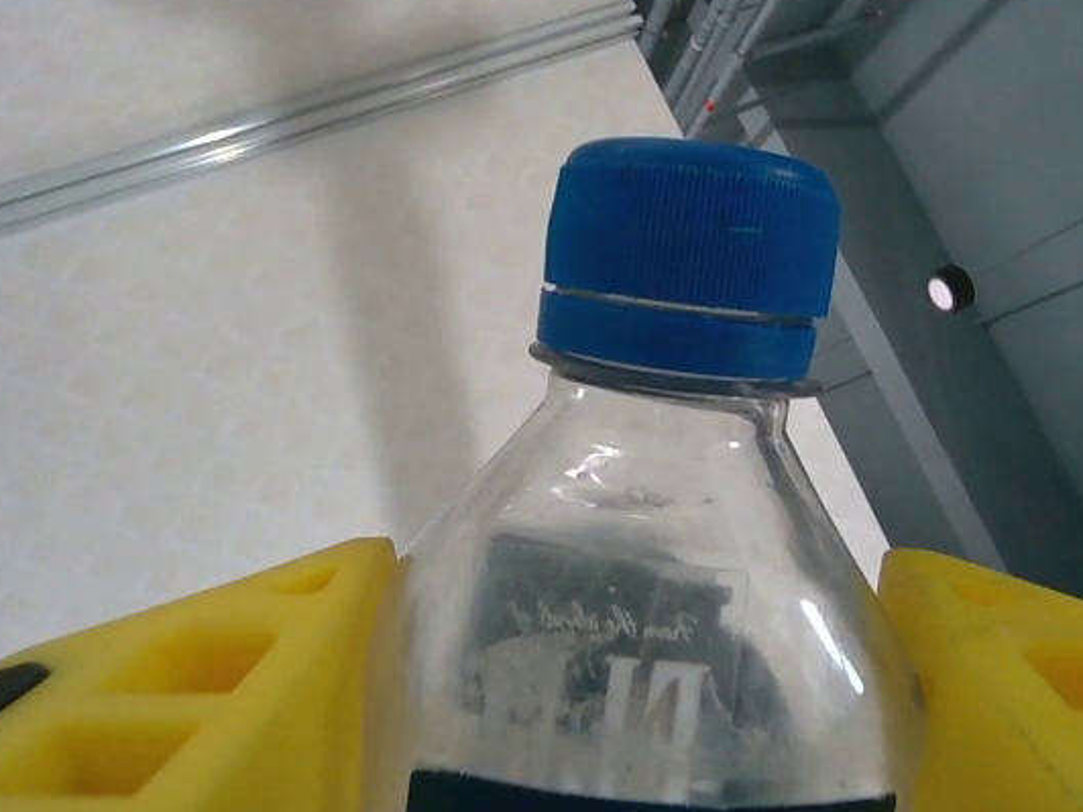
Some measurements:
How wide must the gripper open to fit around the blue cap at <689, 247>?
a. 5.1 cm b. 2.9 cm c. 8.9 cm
b. 2.9 cm
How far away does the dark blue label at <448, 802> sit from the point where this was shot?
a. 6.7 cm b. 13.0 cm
a. 6.7 cm
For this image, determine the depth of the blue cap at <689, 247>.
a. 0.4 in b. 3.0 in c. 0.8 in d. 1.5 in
b. 3.0 in
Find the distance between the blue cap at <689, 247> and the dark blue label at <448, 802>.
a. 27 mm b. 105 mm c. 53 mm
c. 53 mm
